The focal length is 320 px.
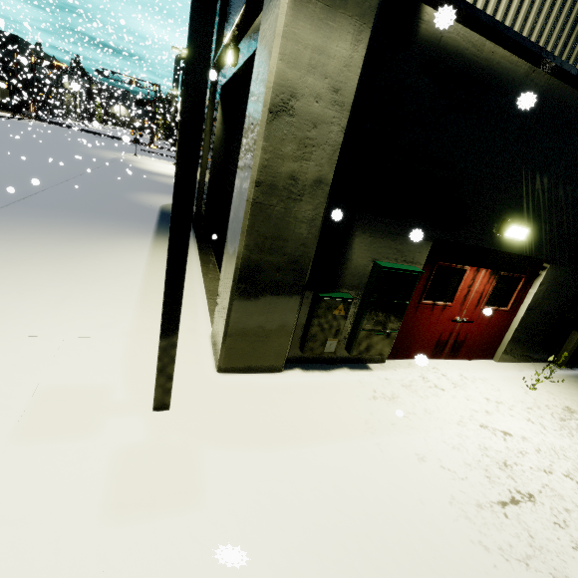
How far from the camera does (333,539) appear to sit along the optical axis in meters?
2.77

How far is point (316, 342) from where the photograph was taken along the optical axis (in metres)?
4.76

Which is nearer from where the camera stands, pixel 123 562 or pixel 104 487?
pixel 123 562

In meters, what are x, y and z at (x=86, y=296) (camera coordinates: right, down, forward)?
(-3.47, 0.13, 5.59)

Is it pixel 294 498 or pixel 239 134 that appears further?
pixel 239 134

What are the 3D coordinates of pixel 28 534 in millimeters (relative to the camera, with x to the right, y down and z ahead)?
(-1880, 1776, 2372)

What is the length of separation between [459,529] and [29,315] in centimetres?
603

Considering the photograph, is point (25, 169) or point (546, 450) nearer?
point (546, 450)

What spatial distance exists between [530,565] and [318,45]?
5.39m

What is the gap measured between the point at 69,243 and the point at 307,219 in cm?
652

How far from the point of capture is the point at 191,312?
5.89 meters

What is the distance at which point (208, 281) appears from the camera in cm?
771

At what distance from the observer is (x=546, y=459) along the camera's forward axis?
14.1 ft

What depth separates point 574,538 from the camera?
3.27 m

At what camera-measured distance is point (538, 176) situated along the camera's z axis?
4.99 metres

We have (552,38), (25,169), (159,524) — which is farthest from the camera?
(25,169)

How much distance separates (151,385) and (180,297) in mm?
1521

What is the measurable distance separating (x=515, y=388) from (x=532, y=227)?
3.02 meters

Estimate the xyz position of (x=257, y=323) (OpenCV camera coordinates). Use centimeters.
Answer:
(-42, 46, 430)

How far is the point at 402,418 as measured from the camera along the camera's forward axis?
444cm

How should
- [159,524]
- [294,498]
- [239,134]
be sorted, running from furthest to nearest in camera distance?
[239,134], [294,498], [159,524]

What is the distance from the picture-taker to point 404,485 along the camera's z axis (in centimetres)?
343

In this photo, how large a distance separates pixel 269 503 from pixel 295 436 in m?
0.86
